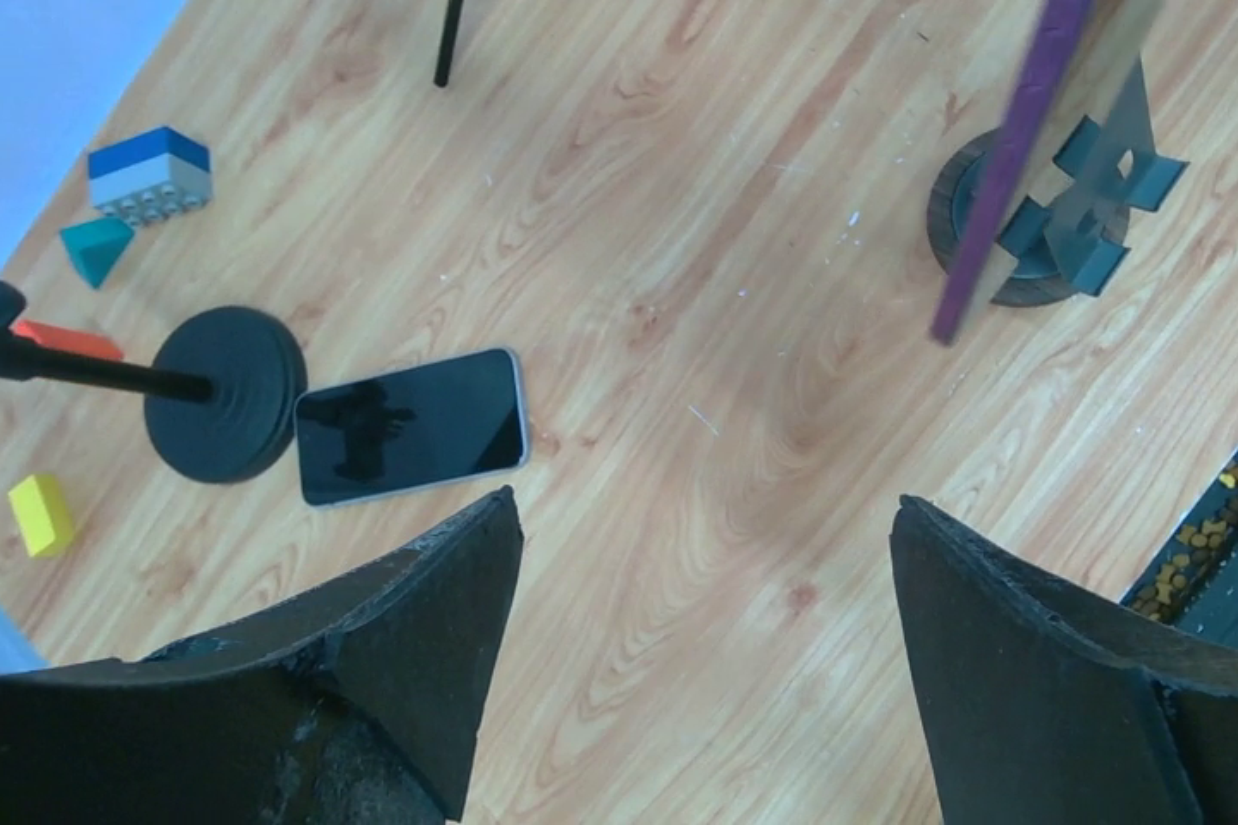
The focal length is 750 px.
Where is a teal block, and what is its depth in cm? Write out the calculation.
Location: (98, 248)
Edge pixels: (74, 268), (107, 219)
Span in the image = √((107 - 74)² + (268 - 219)²) = 59 px
True span ≈ 3.9 cm
Depth = focal length · true span / span in the image = 750 · 3.9 / 59 = 49.6 cm
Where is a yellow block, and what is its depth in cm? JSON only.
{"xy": [42, 513], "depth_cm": 47.9}
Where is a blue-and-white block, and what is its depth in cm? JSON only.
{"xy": [148, 172], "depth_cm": 47.0}
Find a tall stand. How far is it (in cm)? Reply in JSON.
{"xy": [227, 391], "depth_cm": 45.0}
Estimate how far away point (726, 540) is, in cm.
38.6
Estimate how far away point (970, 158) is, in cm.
37.2
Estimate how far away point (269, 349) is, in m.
0.451
